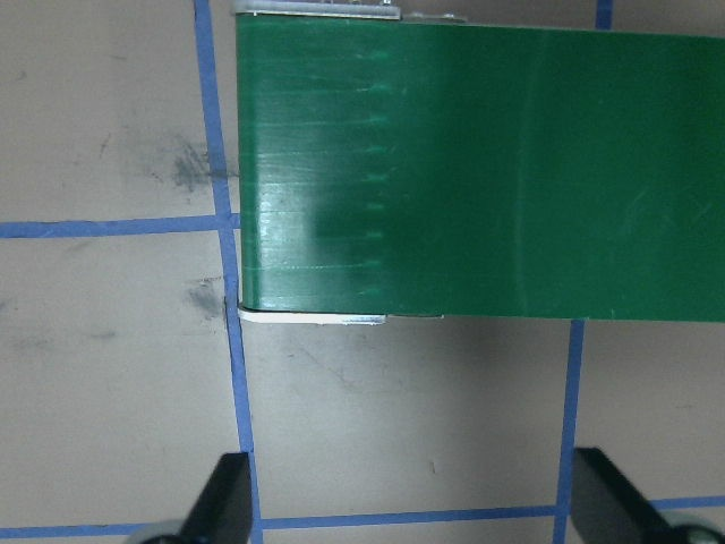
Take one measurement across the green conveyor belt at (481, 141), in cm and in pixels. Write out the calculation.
True size ≈ 14.8 cm
Endpoints: (477, 314), (484, 26)
Size in the image = √((484 - 477)² + (314 - 26)²) = 288 px
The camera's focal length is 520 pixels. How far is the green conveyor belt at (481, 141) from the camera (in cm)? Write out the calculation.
Distance = focal length × true size / size in the image = 520 × 14.8 / 288 = 26.7 cm
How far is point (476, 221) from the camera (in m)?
0.28
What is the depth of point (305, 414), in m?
0.39
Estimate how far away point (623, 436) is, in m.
0.40
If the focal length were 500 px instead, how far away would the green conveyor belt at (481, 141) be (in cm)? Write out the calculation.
Distance = focal length × true size / size in the image = 500 × 14.8 / 288 = 25.7 cm
